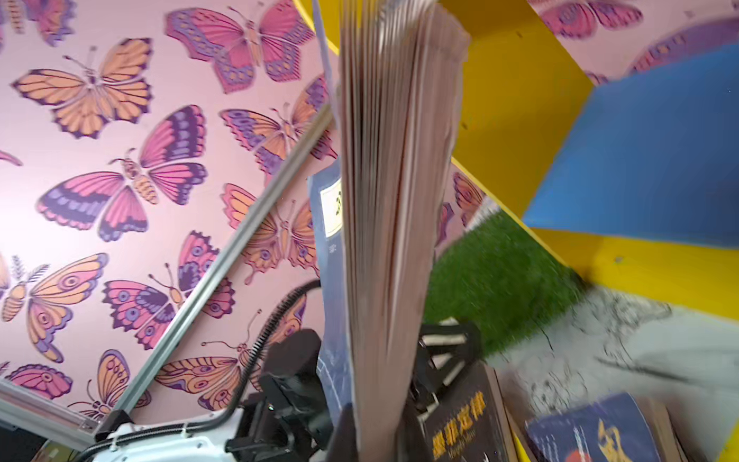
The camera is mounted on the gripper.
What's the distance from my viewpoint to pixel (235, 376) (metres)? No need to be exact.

0.77 m

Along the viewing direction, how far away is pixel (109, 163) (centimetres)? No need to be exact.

66 cm

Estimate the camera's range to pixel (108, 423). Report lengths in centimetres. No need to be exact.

46 cm

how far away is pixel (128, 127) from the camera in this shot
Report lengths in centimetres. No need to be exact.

66 cm

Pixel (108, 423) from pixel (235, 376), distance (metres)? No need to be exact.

0.32 m

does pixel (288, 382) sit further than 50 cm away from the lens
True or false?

false

